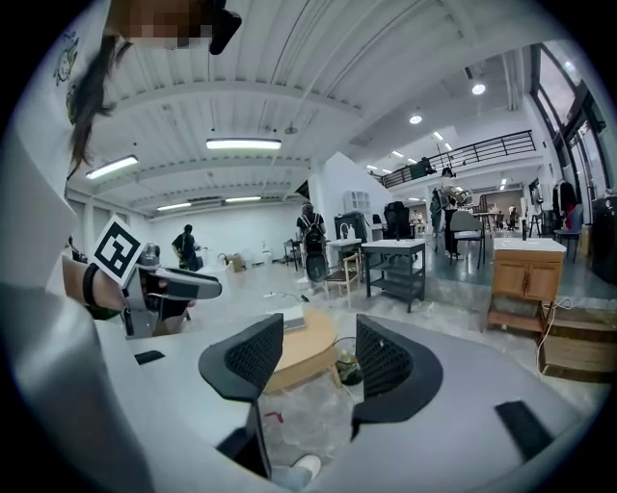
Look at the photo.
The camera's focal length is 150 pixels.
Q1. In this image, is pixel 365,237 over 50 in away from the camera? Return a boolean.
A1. True

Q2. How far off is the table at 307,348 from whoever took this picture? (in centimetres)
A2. 64.4 cm.

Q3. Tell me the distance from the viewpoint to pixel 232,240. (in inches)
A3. 197.0 in.

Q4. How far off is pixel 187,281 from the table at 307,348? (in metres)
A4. 0.690 m.

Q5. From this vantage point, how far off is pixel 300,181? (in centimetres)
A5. 426.3 cm.

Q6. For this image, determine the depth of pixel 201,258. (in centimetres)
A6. 436.6 cm.

